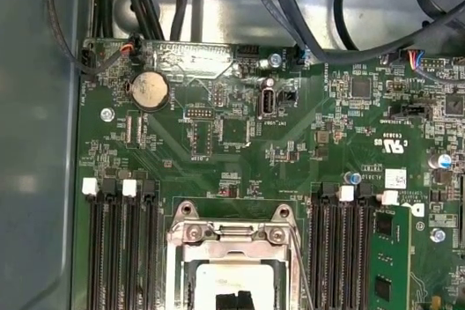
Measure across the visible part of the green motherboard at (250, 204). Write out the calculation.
Actual span ≈ 22.7 cm
Endpoints: (75, 204), (464, 204)
Span in the image = 464 − 75 = 389 px
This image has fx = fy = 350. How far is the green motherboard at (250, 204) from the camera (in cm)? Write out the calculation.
Depth = focal length × actual span / span in the image = 350 × 22.7 / 389 = 20.4 cm
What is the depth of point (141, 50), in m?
0.19
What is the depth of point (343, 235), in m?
0.20
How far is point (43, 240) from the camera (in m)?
0.16
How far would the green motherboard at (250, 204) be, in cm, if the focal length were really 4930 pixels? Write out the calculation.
Depth = focal length × actual span / span in the image = 4930 × 22.7 / 389 = 287.7 cm
